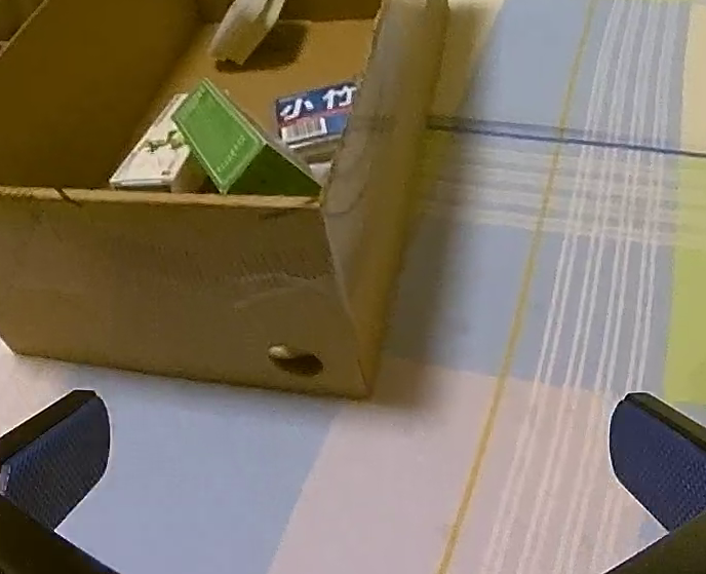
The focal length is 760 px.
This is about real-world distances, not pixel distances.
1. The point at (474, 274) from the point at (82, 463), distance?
30.9 centimetres
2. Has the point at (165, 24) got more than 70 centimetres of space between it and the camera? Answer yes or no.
no
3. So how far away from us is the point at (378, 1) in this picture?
55.6 centimetres
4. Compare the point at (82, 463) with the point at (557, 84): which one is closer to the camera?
the point at (82, 463)
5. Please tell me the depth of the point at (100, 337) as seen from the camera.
37.0 centimetres
